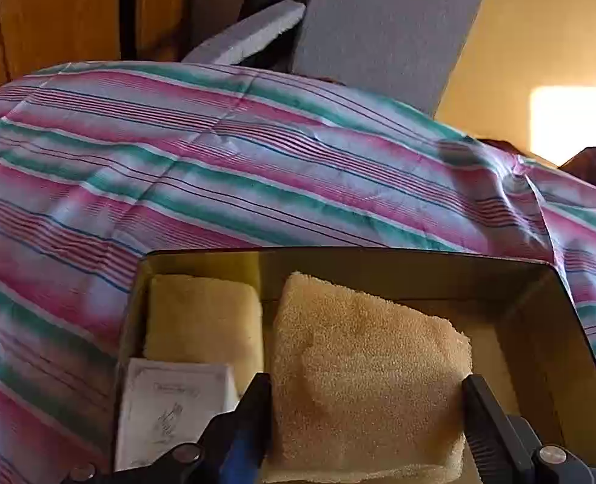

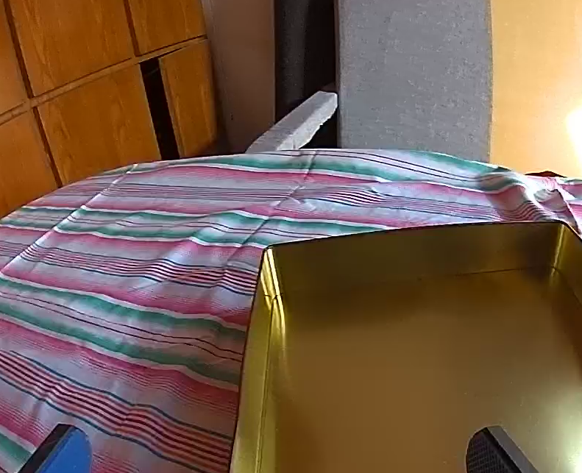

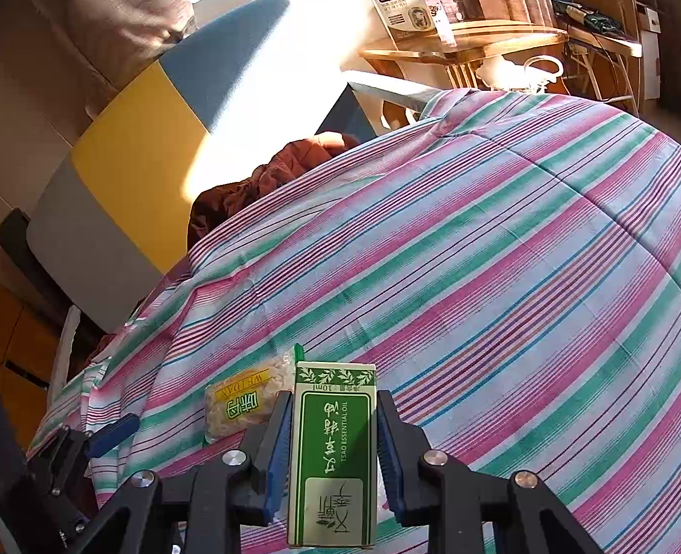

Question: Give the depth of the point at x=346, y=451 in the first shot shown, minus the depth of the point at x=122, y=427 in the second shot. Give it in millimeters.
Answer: -200

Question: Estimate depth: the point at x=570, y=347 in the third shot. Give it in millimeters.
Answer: 163

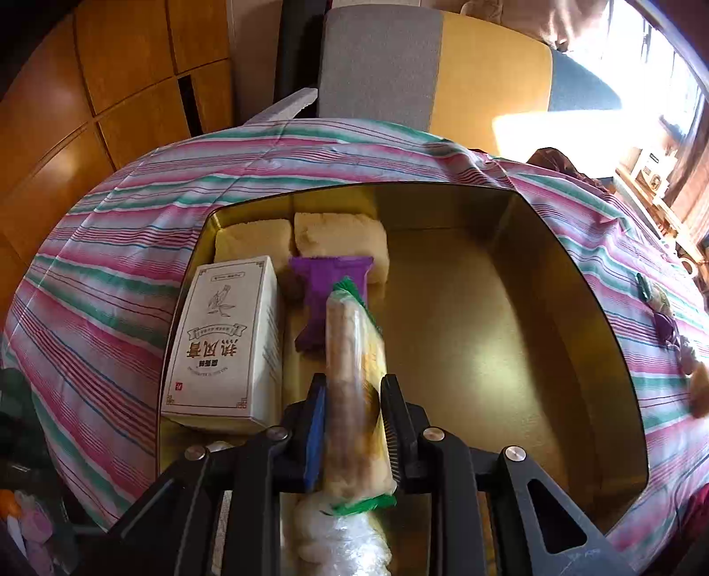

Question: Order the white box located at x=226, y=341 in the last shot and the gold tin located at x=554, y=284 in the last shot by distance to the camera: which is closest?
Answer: white box

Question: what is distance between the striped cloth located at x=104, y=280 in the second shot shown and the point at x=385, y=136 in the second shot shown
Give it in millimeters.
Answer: 812

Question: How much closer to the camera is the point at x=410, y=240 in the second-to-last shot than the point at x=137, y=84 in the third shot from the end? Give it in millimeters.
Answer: 848

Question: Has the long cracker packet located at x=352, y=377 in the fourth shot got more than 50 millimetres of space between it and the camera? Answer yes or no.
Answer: yes

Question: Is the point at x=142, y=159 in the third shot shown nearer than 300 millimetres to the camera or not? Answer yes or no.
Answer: no

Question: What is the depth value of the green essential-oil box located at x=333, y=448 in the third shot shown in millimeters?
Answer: 92

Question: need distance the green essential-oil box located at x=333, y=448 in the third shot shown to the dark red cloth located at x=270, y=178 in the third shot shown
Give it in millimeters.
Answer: 452

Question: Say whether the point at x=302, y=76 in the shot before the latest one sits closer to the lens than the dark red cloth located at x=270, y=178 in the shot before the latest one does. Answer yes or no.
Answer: no

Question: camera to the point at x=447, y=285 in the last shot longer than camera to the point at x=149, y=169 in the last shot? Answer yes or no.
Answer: no

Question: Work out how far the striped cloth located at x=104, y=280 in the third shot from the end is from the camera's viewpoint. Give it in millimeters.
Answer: 471

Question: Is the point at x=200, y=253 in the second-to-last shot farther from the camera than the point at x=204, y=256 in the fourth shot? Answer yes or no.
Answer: yes

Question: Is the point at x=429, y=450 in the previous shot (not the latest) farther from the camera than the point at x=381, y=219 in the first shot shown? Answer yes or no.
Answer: no

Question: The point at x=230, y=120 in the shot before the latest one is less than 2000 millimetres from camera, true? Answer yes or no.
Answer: yes

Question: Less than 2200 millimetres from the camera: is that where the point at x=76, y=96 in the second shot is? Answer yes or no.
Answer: yes

